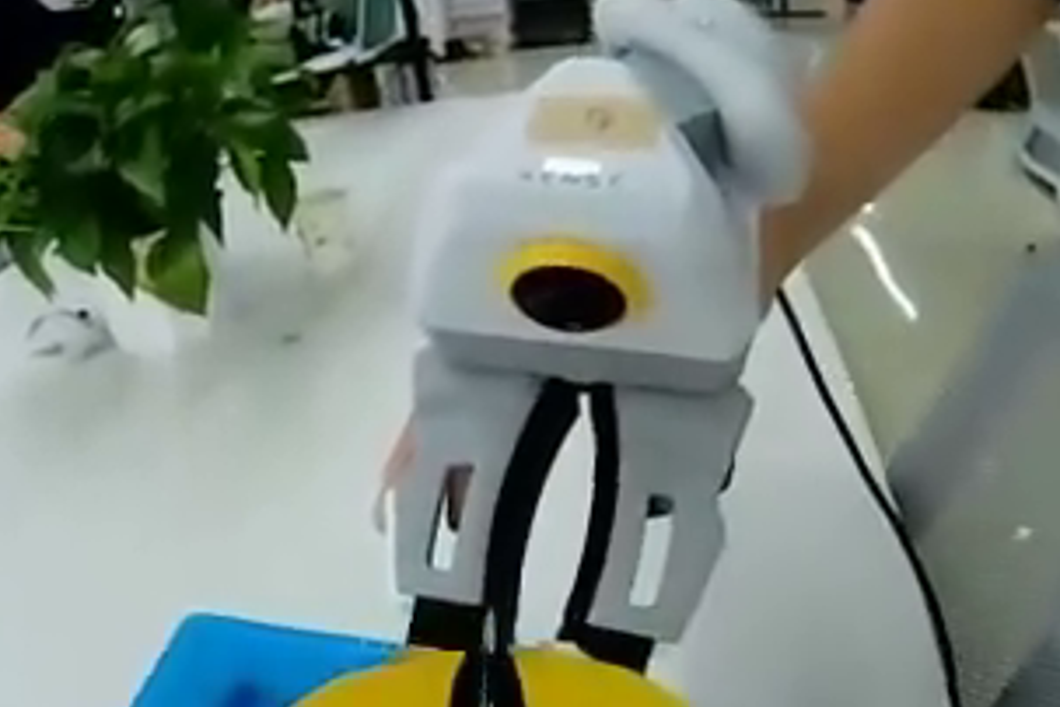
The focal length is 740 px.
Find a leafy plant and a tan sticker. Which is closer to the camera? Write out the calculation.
Leafy plant: pixel (134, 124), depth ≈ 52.4 cm
Tan sticker: pixel (571, 120), depth ≈ 13.9 cm
Depths: 13.9 < 52.4
Answer: tan sticker
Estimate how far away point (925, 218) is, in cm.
263.5
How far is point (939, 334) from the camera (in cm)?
188.6
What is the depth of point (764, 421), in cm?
47.1
